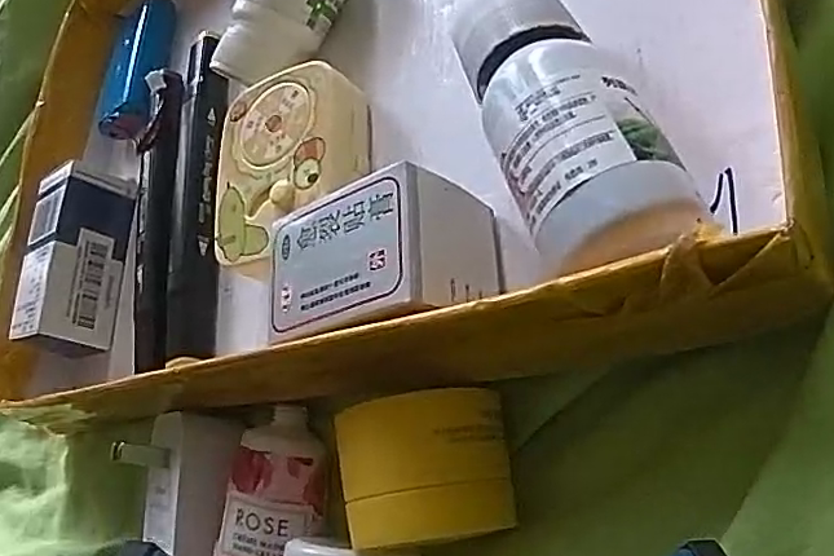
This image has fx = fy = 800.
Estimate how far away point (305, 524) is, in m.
0.210
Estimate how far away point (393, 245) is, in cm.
16.5
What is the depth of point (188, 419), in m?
0.225
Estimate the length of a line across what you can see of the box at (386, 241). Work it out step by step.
Physical size ≈ 5.4 cm
Edges: (272, 266), (493, 219)
Apparent size = √((493 − 272)² + (266 − 219)²) = 226 px
